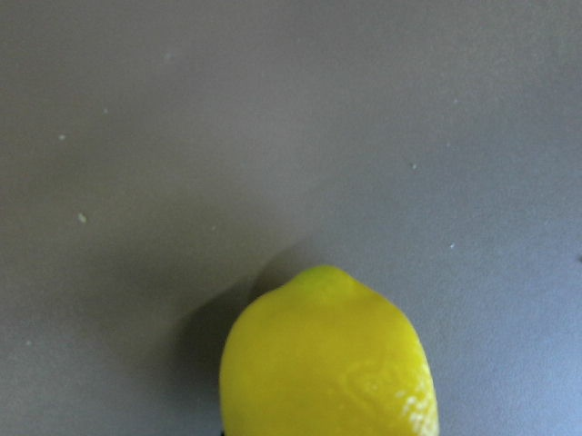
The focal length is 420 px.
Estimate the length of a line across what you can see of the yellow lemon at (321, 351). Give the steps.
Physical span ~ 5.7 cm
Edge pixels: (224, 351), (423, 351)
Span in pixels = 423 - 224 = 199 px
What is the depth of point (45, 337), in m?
0.151
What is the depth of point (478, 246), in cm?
15.5
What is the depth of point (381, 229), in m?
0.152
